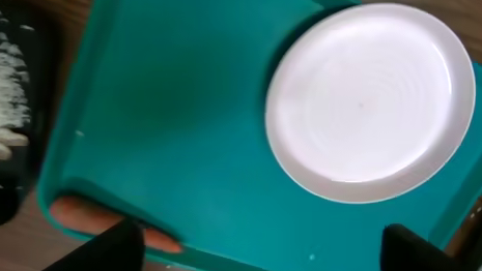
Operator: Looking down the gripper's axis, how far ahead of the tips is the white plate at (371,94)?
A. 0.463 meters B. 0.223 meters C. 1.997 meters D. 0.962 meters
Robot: B
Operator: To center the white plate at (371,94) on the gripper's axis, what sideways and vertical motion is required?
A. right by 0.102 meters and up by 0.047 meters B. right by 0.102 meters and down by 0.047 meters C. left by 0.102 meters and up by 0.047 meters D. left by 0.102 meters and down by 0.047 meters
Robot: B
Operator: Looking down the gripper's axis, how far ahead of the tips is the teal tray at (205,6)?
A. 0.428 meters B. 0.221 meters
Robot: B
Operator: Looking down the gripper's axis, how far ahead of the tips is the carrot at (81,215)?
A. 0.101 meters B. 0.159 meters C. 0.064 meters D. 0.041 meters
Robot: B
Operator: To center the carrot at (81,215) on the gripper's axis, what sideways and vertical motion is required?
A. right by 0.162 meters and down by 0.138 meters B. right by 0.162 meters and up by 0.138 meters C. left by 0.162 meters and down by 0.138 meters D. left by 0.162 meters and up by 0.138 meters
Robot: C
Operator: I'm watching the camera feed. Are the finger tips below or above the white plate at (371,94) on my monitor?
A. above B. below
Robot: B
